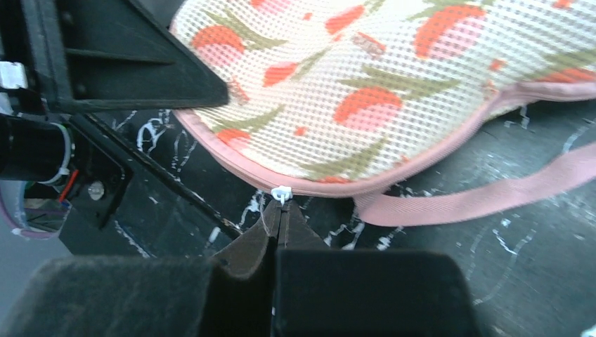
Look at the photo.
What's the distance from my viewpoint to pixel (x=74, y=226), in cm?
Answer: 31.8 centimetres
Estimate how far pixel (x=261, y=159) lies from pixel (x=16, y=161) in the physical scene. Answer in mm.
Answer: 267 millimetres
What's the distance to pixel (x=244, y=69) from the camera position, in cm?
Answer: 17.8 centimetres
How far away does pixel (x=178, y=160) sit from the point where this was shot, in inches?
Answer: 10.7 inches
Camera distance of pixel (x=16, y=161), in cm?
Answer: 27.3 centimetres
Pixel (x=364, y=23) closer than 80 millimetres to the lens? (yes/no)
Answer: No
